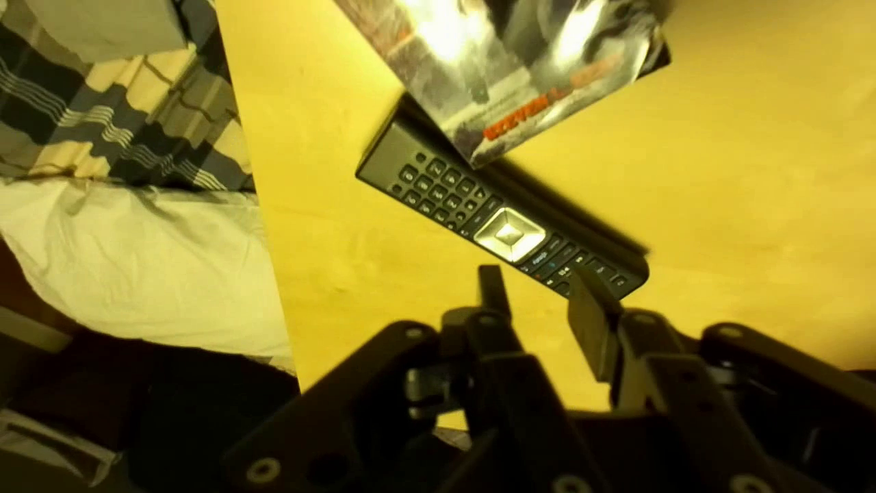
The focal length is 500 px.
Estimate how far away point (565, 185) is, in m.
0.30
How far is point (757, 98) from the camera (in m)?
0.25
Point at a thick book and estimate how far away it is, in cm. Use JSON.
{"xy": [503, 64], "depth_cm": 22.7}
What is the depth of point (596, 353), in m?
0.14
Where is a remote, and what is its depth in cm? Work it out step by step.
Pixel: (473, 200)
Edges: (486, 250), (523, 186)
Span in the image = sqrt((523 - 486)^2 + (250 - 186)^2) = 74 px
Actual span ≈ 4.5 cm
Depth = focal length * actual span / span in the image = 500 * 4.5 / 74 = 30.4 cm
